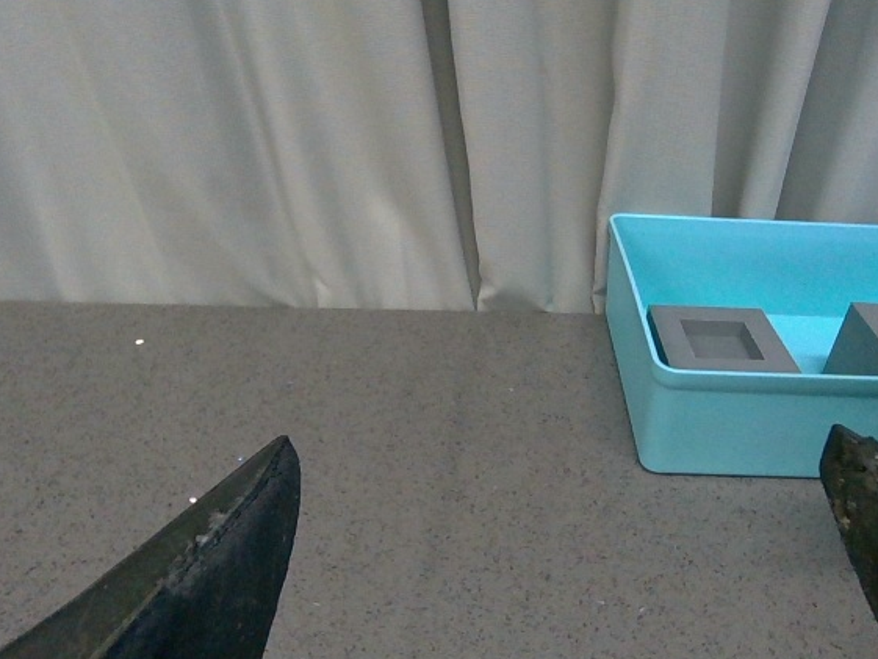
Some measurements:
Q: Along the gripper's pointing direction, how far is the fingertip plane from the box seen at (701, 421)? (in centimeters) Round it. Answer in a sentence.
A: Moving straight along its axis, the tool tip reaches the level of the box seen at (701, 421) after 25 centimeters.
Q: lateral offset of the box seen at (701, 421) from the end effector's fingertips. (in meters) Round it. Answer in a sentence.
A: The arm's lateral step to align the jaws with the box seen at (701, 421) is 0.13 meters to the right.
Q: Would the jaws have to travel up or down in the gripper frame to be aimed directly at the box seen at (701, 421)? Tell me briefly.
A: The gripper should go down.
